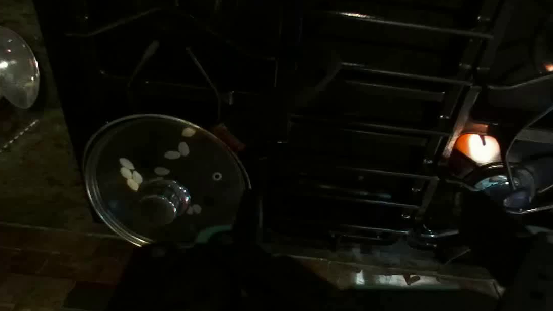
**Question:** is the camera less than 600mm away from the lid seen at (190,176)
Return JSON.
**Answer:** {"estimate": true}

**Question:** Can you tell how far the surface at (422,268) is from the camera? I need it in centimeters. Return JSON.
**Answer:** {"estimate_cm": 64.6}

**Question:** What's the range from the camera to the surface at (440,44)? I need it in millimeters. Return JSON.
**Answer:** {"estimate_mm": 400}

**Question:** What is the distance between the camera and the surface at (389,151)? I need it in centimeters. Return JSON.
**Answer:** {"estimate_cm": 47.8}

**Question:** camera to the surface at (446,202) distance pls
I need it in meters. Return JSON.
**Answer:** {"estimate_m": 0.517}

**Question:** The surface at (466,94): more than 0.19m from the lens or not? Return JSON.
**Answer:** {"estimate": true}

